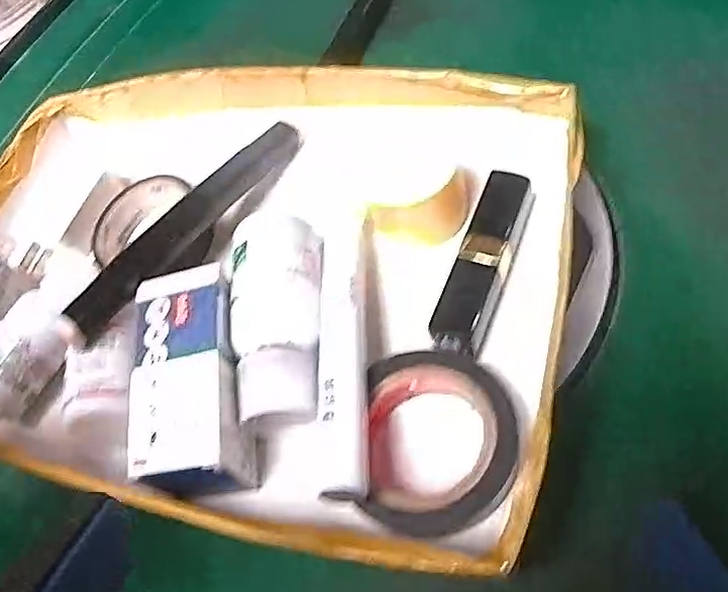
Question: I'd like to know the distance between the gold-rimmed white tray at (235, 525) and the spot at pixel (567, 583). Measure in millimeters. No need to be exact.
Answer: ~104 millimeters

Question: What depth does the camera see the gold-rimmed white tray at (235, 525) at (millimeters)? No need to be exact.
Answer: ~168 millimeters

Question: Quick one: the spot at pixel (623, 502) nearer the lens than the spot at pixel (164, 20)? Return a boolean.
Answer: true

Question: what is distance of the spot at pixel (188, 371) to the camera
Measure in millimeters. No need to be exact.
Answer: ~200 millimeters

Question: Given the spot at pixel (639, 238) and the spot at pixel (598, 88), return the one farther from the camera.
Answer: the spot at pixel (598, 88)

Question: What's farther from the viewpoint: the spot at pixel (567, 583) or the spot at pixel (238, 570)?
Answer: the spot at pixel (238, 570)

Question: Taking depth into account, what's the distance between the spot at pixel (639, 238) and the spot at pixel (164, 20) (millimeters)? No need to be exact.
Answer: ~358 millimeters

